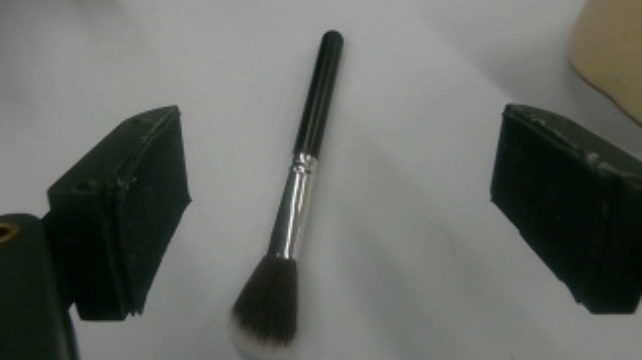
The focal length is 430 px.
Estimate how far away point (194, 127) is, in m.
0.216
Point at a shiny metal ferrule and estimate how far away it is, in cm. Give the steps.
Pixel: (291, 218)
Endpoints: (281, 258), (305, 156)
Apparent size = √((305 − 281)² + (258 − 156)²) = 105 px
Actual size ≈ 4.6 cm
Distance = focal length × actual size ÷ apparent size = 430 × 4.6 ÷ 105 = 18.8 cm
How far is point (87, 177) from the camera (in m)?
0.070
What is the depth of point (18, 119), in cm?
23.4
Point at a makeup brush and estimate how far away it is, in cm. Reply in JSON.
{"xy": [265, 307], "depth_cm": 15.7}
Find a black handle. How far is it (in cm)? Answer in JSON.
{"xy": [315, 119], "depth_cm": 20.0}
